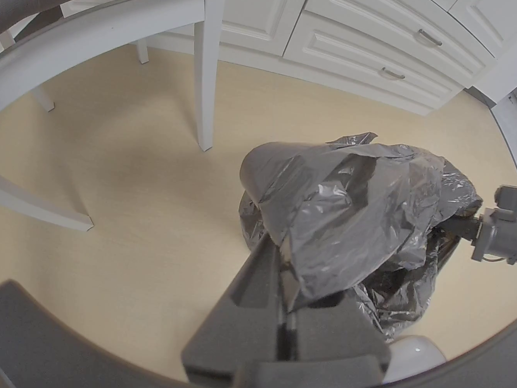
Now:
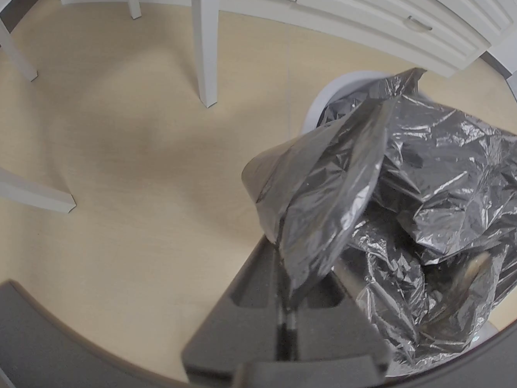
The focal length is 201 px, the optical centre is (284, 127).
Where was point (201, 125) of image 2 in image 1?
[199, 166]
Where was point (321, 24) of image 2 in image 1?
[305, 74]
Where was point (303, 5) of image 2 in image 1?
[288, 59]
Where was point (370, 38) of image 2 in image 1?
[348, 86]
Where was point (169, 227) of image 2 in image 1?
[172, 246]
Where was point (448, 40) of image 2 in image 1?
[421, 85]
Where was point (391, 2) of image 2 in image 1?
[366, 56]
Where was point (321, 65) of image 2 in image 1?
[302, 113]
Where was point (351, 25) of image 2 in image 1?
[331, 75]
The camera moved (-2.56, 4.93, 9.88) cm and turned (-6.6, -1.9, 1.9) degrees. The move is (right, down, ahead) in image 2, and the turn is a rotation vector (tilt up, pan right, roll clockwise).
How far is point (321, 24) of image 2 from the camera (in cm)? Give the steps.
In image 1: (305, 74)
Lens distortion: too large to triangulate
Depth by eye ≈ 58.3 cm
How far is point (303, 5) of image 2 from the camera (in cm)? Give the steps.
In image 1: (288, 59)
Lens distortion: too large to triangulate
Depth by eye ≈ 52.3 cm
